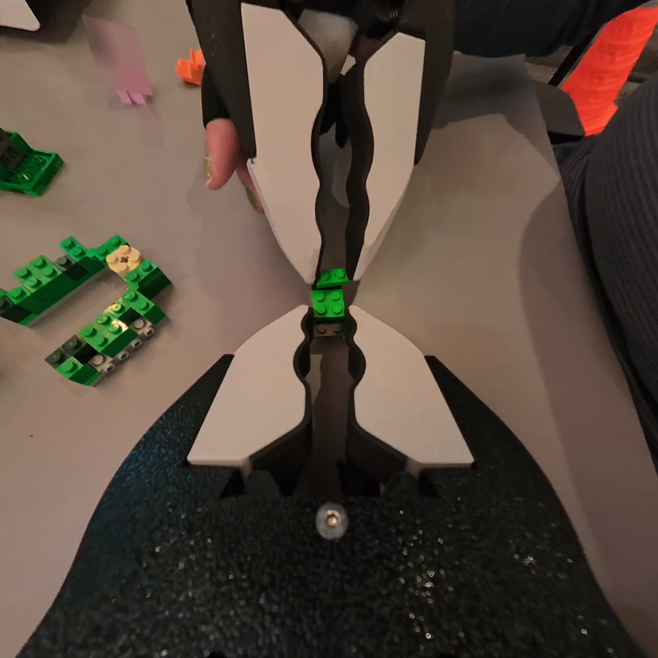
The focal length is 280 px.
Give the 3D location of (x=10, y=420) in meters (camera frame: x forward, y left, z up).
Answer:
(0.128, 0.148, -0.043)

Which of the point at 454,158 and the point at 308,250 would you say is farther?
the point at 454,158

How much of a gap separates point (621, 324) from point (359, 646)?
0.216 m

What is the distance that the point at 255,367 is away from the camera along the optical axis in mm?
89

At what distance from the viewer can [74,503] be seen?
0.119 meters

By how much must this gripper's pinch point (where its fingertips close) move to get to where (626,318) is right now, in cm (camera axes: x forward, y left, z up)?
(1.1, -16.6, -0.3)

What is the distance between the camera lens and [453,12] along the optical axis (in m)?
0.104

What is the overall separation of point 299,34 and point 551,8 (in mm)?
236

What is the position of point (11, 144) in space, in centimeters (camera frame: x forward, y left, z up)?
(16.8, 19.3, 11.2)

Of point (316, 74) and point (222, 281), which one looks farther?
point (222, 281)

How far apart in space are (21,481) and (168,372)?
0.071 metres

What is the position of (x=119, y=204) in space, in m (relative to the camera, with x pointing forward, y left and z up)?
(0.178, 0.135, 0.081)

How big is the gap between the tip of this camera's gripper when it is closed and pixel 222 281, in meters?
0.070

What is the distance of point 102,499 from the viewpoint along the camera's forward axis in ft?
0.184

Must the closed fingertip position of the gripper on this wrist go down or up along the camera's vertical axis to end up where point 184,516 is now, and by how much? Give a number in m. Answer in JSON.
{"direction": "down", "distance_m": 0.045}

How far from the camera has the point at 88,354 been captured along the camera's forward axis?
0.133 meters

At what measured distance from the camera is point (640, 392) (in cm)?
15.8

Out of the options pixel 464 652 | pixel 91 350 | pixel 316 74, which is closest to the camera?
pixel 464 652

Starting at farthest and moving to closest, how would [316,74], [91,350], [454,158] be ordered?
1. [454,158]
2. [91,350]
3. [316,74]

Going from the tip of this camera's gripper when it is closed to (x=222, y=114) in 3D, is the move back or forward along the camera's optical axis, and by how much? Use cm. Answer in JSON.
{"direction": "back", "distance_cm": 3.1}

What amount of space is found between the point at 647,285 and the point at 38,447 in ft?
1.016

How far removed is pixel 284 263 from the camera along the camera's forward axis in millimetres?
173

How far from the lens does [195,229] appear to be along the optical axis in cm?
17.6

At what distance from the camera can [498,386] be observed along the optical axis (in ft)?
0.509

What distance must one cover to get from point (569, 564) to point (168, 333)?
169mm

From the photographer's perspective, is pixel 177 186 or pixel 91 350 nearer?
pixel 91 350

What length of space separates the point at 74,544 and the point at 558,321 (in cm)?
27.3
